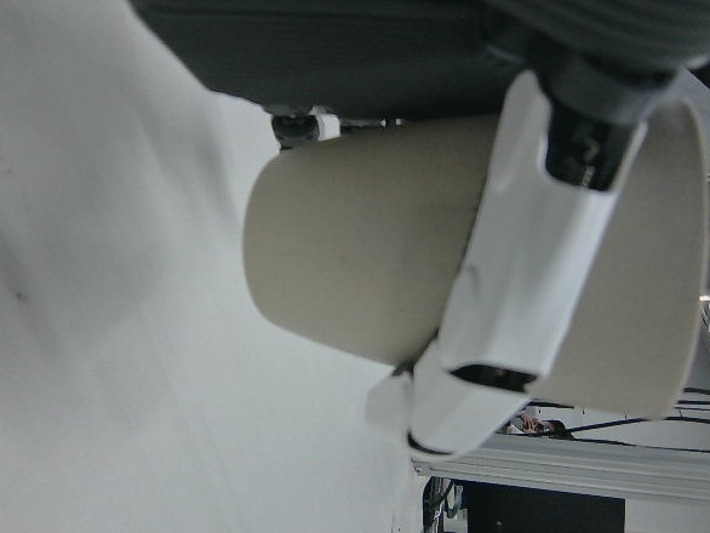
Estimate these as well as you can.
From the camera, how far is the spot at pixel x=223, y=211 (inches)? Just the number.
12.3
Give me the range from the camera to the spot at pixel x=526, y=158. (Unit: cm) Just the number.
8.8
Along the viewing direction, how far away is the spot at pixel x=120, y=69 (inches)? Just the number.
9.2
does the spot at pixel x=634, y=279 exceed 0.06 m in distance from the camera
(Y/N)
Y.
